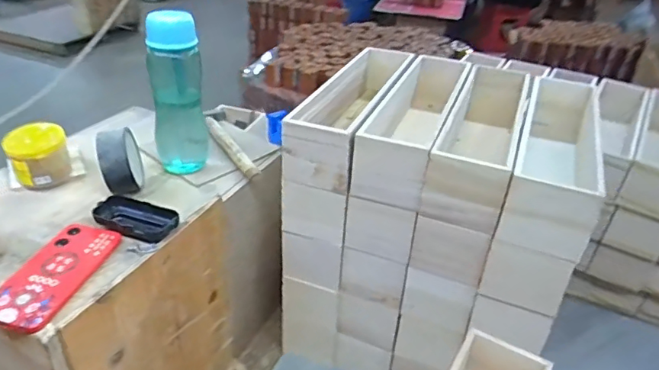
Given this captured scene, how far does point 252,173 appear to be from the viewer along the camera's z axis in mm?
764

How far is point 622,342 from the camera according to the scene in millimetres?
917

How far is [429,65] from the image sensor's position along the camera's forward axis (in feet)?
3.063

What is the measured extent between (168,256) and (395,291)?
13.21 inches

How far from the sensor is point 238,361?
92.2cm

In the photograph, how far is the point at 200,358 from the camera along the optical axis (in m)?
0.788

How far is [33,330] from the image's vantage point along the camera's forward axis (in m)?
0.508

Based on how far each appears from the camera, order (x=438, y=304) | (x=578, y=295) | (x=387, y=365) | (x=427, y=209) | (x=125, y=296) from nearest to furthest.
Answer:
1. (x=125, y=296)
2. (x=427, y=209)
3. (x=438, y=304)
4. (x=387, y=365)
5. (x=578, y=295)

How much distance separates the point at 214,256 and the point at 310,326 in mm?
229

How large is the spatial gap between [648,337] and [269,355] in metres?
0.702

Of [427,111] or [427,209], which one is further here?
[427,111]

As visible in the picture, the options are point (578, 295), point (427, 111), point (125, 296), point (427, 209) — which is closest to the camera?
point (125, 296)

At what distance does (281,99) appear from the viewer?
2063mm

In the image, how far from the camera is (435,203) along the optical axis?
2.151ft

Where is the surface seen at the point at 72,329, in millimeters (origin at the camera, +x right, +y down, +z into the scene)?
(-266, 150, 515)

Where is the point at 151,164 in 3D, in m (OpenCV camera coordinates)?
(-0.280, -0.032, 0.788)

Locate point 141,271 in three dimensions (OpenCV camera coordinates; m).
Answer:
(-0.223, 0.103, 0.595)

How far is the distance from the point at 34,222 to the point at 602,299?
1.044 metres

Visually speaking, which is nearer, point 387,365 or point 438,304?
point 438,304

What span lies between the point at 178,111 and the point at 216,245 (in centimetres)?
20.7

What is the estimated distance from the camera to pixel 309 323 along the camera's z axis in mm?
865

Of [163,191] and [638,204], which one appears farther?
[638,204]

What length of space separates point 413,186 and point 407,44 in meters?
1.772
